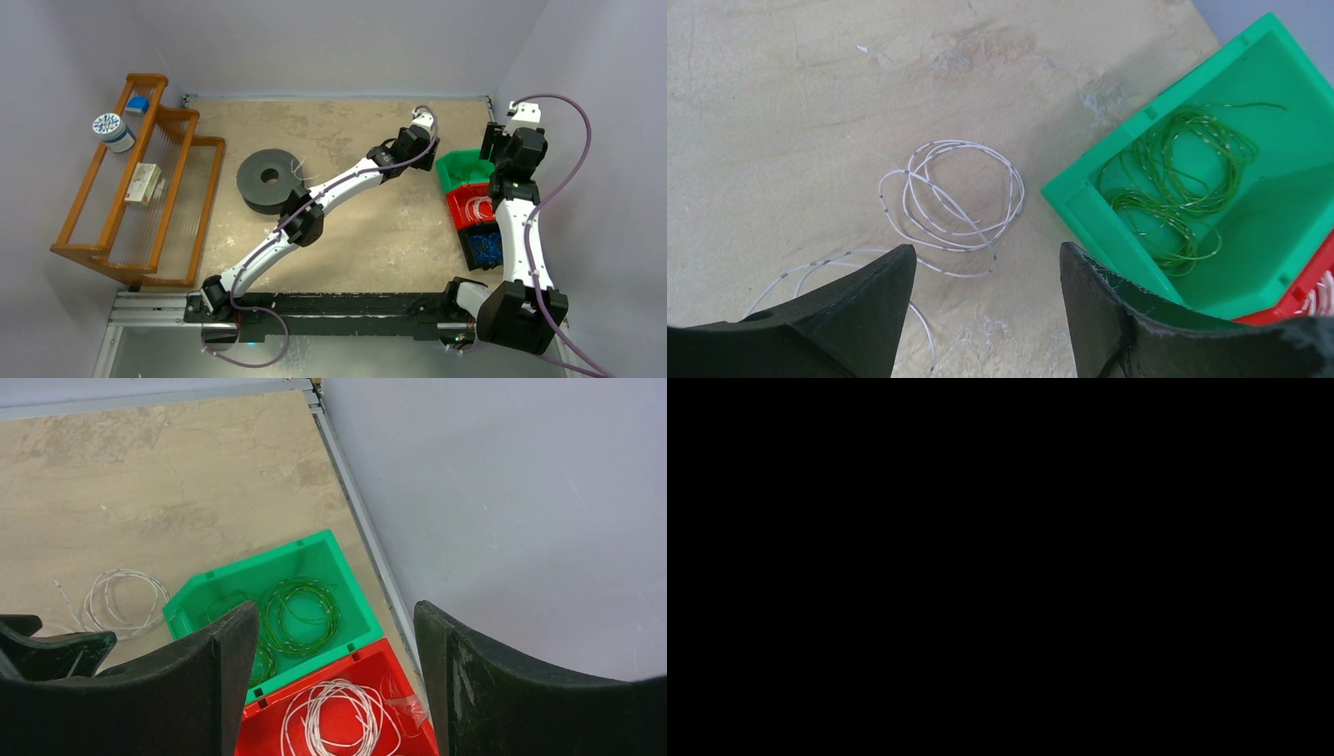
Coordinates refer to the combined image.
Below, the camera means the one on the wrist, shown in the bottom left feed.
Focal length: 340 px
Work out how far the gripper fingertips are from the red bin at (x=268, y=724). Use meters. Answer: 0.247
